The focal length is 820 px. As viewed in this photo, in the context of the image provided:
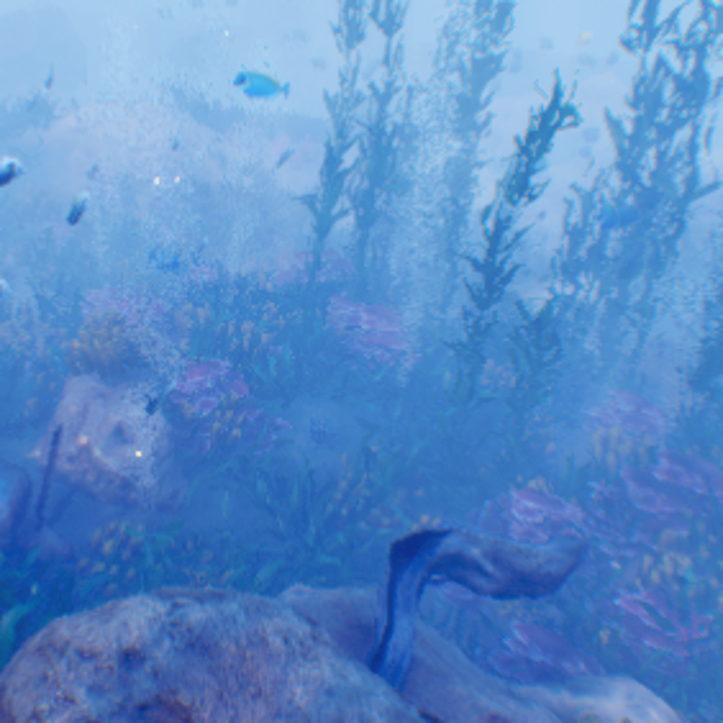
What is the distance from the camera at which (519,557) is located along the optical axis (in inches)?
316

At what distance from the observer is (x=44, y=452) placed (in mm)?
11082

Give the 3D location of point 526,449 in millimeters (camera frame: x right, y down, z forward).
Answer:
(2342, 1292, 12972)

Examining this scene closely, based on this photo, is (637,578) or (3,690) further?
(637,578)

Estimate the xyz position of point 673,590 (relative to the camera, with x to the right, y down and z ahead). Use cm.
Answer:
(355, 268, 1060)

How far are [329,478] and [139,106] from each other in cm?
1654

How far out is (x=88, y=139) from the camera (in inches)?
893

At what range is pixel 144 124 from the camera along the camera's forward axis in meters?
23.5

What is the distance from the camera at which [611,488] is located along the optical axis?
1180cm

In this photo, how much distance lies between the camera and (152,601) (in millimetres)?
6364

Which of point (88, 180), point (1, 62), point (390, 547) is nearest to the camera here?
point (390, 547)

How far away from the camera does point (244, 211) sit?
2403 cm

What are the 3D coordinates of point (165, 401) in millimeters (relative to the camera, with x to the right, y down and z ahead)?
(-3003, 581, 12000)

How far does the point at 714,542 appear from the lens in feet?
36.5

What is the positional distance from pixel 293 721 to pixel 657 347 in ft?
51.1

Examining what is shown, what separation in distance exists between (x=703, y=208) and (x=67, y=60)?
27608 millimetres

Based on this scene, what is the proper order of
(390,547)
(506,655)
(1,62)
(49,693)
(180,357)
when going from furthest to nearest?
(1,62) → (180,357) → (506,655) → (390,547) → (49,693)

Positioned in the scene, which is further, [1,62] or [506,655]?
[1,62]

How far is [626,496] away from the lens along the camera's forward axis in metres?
11.2

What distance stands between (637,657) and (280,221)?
17.3 m

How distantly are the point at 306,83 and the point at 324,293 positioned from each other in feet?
112

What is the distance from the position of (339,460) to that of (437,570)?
488 cm

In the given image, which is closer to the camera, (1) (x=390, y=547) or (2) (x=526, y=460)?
(1) (x=390, y=547)
